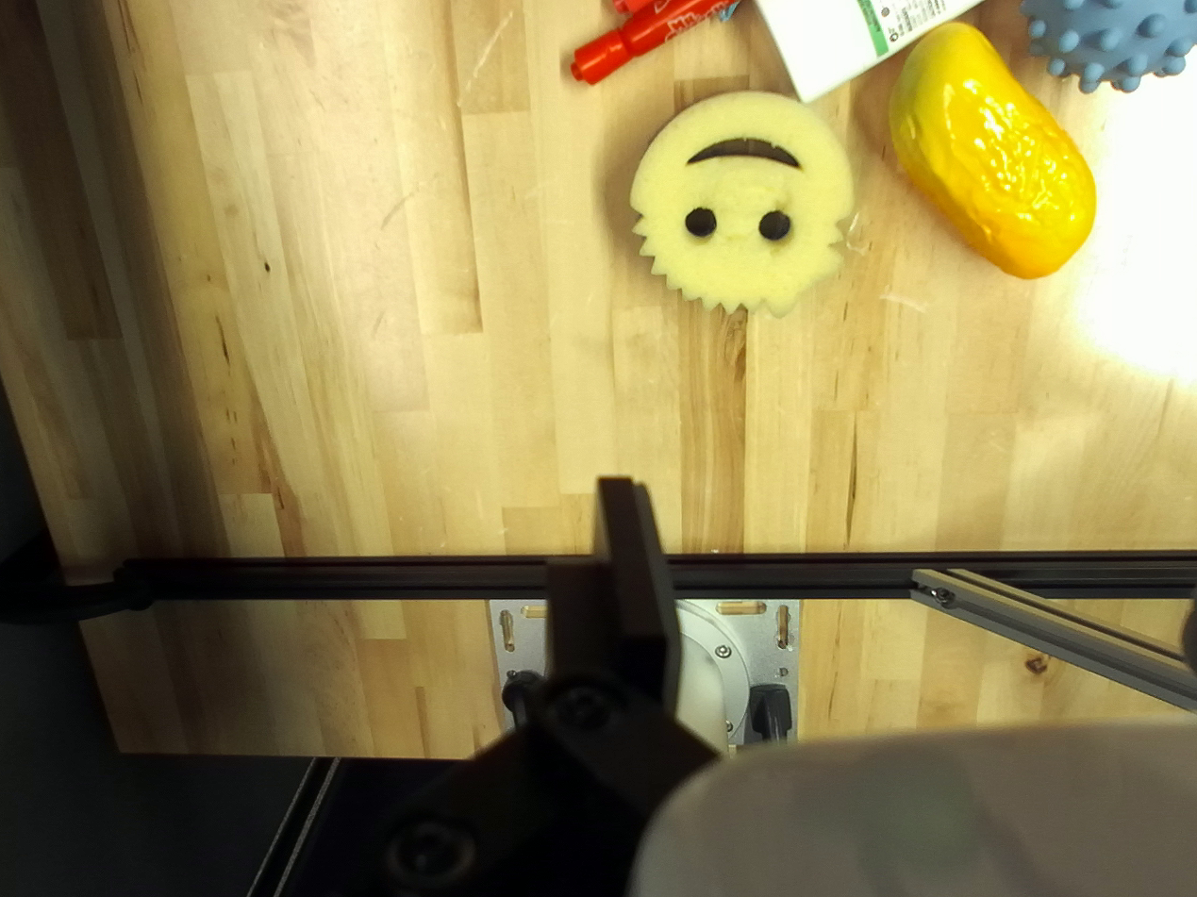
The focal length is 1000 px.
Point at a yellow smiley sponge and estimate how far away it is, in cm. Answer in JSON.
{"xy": [742, 182], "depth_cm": 46.6}
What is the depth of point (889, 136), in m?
0.460
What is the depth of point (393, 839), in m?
0.093
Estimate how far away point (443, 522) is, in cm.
60.5
